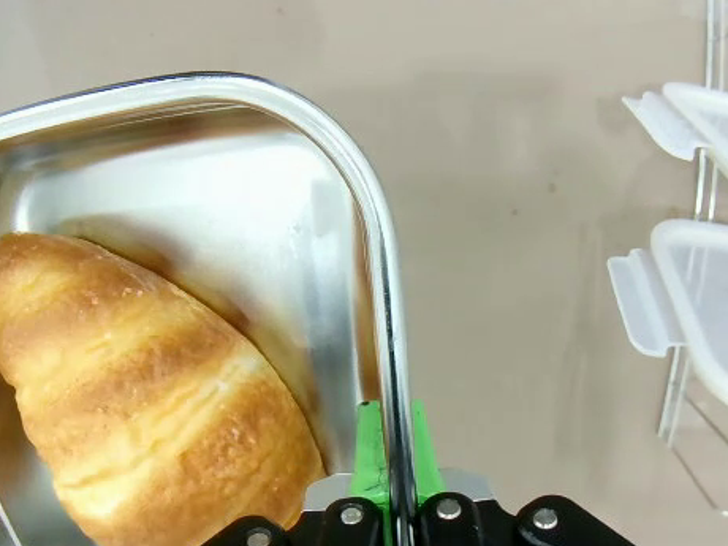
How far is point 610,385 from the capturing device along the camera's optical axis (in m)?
0.344

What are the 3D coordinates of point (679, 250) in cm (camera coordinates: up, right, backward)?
(1.6, 19.2, -31.7)

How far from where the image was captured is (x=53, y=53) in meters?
0.353

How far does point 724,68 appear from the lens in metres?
0.289

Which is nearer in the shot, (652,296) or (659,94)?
(652,296)

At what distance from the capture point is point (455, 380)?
359 millimetres

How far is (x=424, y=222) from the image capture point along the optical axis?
13.41 inches

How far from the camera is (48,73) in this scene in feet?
1.172

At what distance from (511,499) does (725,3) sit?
360 millimetres

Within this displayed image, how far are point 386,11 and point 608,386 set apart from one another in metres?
0.270

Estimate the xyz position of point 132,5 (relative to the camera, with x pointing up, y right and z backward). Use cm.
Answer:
(18.0, -15.6, -33.8)

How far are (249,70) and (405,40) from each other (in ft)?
0.317

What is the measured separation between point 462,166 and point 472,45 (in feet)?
0.238

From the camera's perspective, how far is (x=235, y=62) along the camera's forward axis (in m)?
0.336

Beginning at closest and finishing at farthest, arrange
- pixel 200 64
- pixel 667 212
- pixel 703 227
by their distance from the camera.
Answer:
1. pixel 703 227
2. pixel 667 212
3. pixel 200 64

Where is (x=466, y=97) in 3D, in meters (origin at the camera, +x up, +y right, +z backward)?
(0.102, 0.058, -0.321)

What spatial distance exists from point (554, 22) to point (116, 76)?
28.0cm

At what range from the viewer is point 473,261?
13.44 inches

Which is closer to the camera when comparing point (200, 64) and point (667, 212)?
point (667, 212)

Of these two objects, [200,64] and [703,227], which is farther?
[200,64]

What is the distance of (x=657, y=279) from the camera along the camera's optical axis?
9.56 inches

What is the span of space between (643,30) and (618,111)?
0.177ft

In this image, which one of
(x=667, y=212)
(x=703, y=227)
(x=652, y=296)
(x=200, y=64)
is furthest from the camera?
(x=200, y=64)
